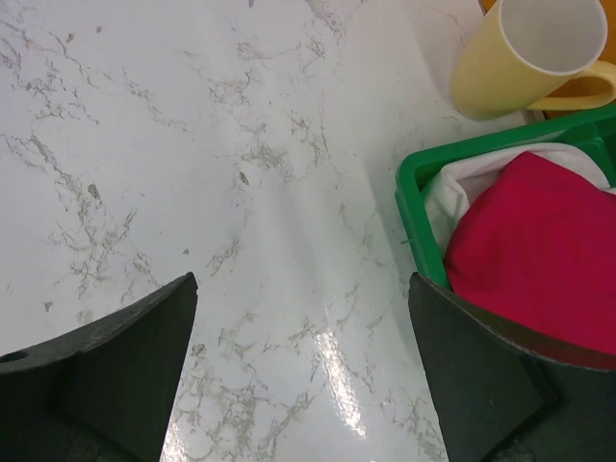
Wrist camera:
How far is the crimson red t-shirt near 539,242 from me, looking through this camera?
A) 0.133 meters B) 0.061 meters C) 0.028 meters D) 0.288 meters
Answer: D
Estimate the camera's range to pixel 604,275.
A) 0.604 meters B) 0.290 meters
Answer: B
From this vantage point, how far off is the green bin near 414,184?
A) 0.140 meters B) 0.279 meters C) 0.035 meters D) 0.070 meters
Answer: B
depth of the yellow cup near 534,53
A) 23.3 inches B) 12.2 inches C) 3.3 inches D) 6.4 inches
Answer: B
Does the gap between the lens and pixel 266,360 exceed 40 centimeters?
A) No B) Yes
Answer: A
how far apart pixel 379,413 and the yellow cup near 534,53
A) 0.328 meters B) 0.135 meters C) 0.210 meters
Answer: A
